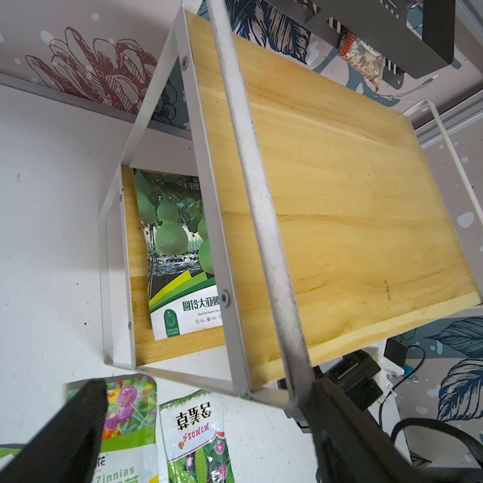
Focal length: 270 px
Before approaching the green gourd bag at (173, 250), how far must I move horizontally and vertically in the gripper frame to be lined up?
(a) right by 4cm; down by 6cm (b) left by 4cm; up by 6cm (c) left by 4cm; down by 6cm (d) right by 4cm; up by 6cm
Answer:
c
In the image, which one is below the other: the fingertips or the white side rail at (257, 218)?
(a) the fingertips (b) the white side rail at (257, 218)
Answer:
a
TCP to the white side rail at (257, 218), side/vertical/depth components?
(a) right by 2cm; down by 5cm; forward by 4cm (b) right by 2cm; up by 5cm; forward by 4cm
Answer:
b
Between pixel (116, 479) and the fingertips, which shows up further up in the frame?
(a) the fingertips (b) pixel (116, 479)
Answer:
a
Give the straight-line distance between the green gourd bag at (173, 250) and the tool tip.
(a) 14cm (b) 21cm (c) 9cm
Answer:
b
